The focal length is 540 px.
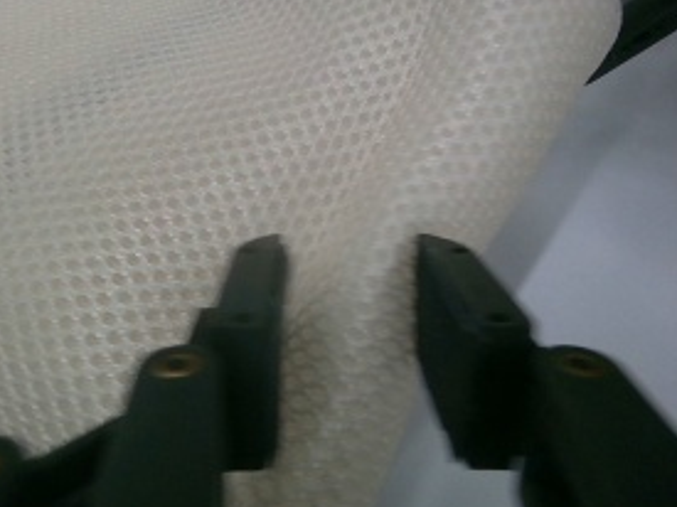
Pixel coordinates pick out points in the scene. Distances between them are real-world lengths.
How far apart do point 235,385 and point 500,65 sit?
86 mm

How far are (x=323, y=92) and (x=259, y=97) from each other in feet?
0.065

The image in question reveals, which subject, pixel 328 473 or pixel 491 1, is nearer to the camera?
pixel 328 473

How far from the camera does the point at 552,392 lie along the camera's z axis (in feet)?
0.217

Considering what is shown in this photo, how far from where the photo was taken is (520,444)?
7.6 cm

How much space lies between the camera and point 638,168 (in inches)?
8.22

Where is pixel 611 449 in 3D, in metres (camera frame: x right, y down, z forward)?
(0.028, 0.020, 0.058)

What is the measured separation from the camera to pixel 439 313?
87 millimetres

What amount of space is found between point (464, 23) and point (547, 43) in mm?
19

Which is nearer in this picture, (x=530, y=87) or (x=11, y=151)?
(x=530, y=87)

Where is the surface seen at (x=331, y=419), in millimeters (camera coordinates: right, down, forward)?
(-2, 30, 97)

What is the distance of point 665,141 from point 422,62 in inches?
5.42

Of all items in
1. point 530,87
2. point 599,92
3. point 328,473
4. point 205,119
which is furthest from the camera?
point 599,92

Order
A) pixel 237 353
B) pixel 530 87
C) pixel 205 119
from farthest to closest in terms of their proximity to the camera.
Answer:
1. pixel 205 119
2. pixel 530 87
3. pixel 237 353

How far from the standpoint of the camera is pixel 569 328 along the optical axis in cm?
17.5

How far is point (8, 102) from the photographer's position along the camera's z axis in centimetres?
16.5

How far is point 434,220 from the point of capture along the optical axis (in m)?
0.110

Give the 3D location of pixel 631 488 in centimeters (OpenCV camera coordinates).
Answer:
(2.8, 2.2, 5.3)

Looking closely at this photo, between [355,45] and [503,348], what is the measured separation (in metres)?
0.099

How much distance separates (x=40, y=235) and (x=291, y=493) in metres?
0.089

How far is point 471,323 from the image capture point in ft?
0.251

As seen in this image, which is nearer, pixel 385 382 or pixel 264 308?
pixel 264 308

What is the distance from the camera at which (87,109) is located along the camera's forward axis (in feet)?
0.525
